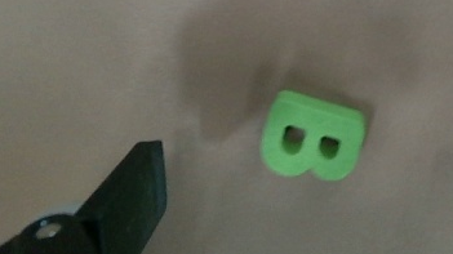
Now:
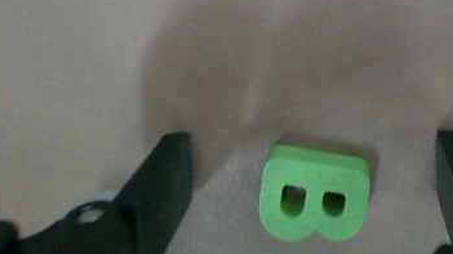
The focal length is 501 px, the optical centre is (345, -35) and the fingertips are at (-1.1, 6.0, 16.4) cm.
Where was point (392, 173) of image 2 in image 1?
[386, 126]
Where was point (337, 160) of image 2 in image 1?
[337, 110]
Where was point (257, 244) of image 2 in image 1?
[255, 175]
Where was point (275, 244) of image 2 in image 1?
[272, 176]
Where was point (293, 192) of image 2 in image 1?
[294, 132]
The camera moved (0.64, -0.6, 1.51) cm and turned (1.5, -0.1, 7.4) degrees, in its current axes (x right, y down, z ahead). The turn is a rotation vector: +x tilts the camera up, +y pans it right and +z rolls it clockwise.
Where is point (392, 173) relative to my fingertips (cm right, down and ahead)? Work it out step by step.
Same point in image 1: (386, 126)
Lens distortion: small
Without the rotation = (386, 126) rotated by (-1.5, 0.1, -7.4) degrees = (409, 134)
Shift in y = 134 - 173 = -39 px
Pixels from centre = 134 - (-35) = 169 px
Depth = (focal length · move down - pixels from centre · move ahead) / shift = (501 · (-0.6) - 169 · 1.51) / (-39) = (-300.6 - 255.19) / (-39) = -555.79 / (-39) = 14.3 cm
Right of the camera = (x - centre x) · depth / focal length = (392 - 345) · 14.3 / 501 = 1.3 cm
Down from the camera = (y - centre y) · depth / focal length = (173 - (-35)) · 14.3 / 501 = 5.9 cm
Offset = (right, down, depth) - fingertips = (1.3, 5.9, 14.3) - (-1.1, 6.0, 16.4) = (2.4, -0.1, -2.1) cm
Is that point where the fingertips would close? maybe
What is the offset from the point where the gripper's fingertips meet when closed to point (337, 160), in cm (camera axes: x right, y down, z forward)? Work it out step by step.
Same point in image 1: (337, 110)
Lens distortion: small
Without the rotation = (337, 110) rotated by (-1.5, 0.1, -7.4) degrees = (358, 124)
Shift in y = 124 - 160 = -36 px
Pixels from centre = 124 - (-35) = 159 px
Depth = (focal length · move down - pixels from centre · move ahead) / shift = (501 · (-0.6) - 159 · 1.51) / (-36) = (-300.6 - 240.09) / (-36) = -540.69 / (-36) = 15.0 cm
Right of the camera = (x - centre x) · depth / focal length = (337 - 345) · 15.0 / 501 = -0.2 cm
Down from the camera = (y - centre y) · depth / focal length = (160 - (-35)) · 15.0 / 501 = 5.8 cm
Offset = (right, down, depth) - fingertips = (-0.2, 5.8, 15.0) - (-1.1, 6.0, 16.4) = (0.9, -0.2, -1.4) cm
Is that point where the fingertips would close? yes
